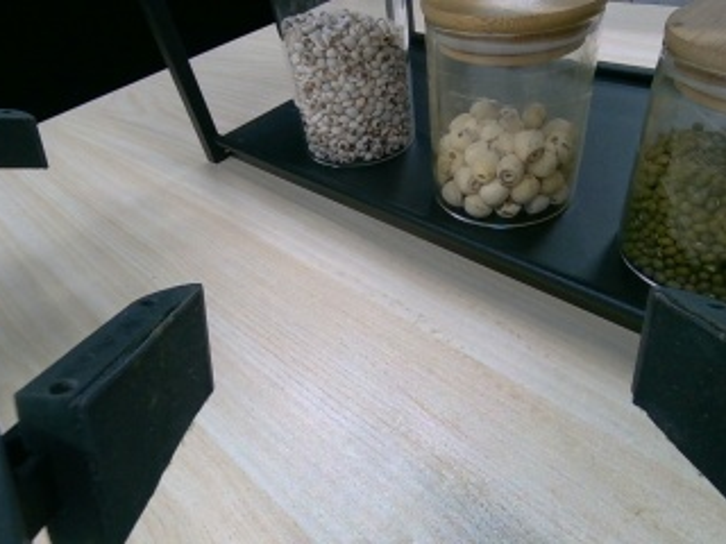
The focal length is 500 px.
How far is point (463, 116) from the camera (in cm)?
20.4
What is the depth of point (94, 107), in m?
0.462
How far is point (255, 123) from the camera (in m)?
0.367
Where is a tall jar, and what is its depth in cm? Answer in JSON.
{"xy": [511, 51], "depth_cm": 18.3}
